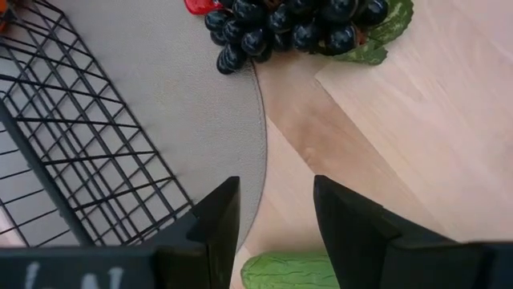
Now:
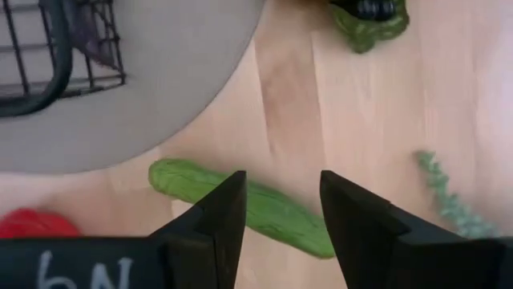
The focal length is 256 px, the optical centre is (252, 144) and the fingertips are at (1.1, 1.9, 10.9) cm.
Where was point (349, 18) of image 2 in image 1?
[332, 55]
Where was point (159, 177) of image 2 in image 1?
[250, 283]
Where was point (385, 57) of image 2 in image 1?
[410, 46]
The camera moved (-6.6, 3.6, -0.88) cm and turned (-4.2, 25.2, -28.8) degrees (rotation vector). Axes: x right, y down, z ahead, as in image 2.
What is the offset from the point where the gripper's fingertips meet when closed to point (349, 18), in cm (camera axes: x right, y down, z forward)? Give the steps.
Same point in image 1: (332, 55)
Lens distortion: small
With the camera's turn undone = (332, 55) rotated by (4.2, -25.2, 28.8) degrees = (258, 62)
Shift in x = 258 - 349 = -91 px
Pixels from centre = 258 - 252 = 6 px
Depth = (focal length · move right - pixels from centre · move ahead) / shift = (256 · (-6.6) - 6 · (-0.88)) / (-91) = (-1689.6 - (-5.28)) / (-91) = -1684.32 / (-91) = 18.5 cm
Right of the camera = (x - centre x) · depth / focal length = (349 - 252) · 18.5 / 256 = 7.0 cm
Down from the camera = (y - centre y) · depth / focal length = (18 - 144) · 18.5 / 256 = -9.1 cm
Offset = (right, down, depth) - fingertips = (7.0, -9.1, 18.5) - (1.1, 1.9, 10.9) = (5.9, -11.0, 7.6) cm
If I closed now, would that point be between the fingertips? no
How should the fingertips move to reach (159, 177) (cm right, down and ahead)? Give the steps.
Same point in image 1: (250, 283)
Lens distortion: small
With the camera's turn undone = (250, 283) rotated by (4.2, -25.2, 28.8) degrees = (61, 231)
Shift in x = 61 - 159 = -98 px
Pixels from centre = 61 - 252 = -191 px
Depth = (focal length · move right - pixels from centre · move ahead) / shift = (256 · (-6.6) - (-191) · (-0.88)) / (-98) = (-1689.6 - 168.08) / (-98) = -1857.68 / (-98) = 19.0 cm
Right of the camera = (x - centre x) · depth / focal length = (159 - 252) · 19.0 / 256 = -6.9 cm
Down from the camera = (y - centre y) · depth / focal length = (177 - 144) · 19.0 / 256 = 2.4 cm
Offset = (right, down, depth) - fingertips = (-6.9, 2.4, 19.0) - (1.1, 1.9, 10.9) = (-8.0, 0.5, 8.1) cm
If I closed now, would that point be between the fingertips? no
